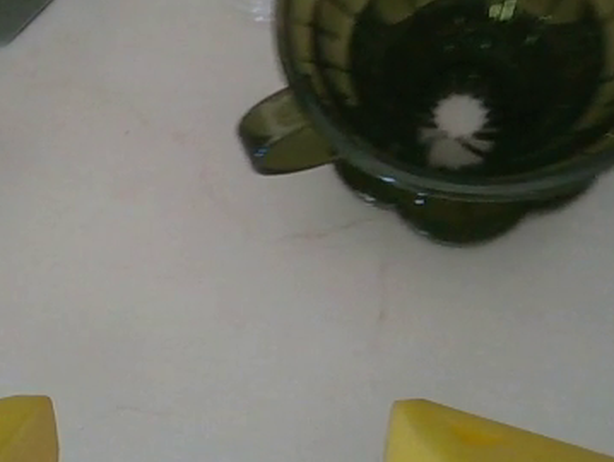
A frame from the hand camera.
From where this photo was taken, how far away is the point at [289, 59] (mm)? Just the number.
Answer:
178
What is the distance between the point at [212, 28] and the point at [460, 91], measured point to point (mm)? Just the number.
Answer:
104
Kindly provide the distance between the point at [582, 64] and the point at [233, 182]. I need it in mm. Just the number.
Answer:
126
distance from camera to the point at [115, 264] (mm)? Just the number.
Answer:
261
What's the straight distance from the point at [91, 139] over to the point at [115, 264] (mm)? Just the number.
Answer:
56
When you look at this photo, can you tell me which of the two, the point at [212, 28] or the point at [582, 64], is positioned farther away from the camera that took it?
Answer:
point at [212, 28]
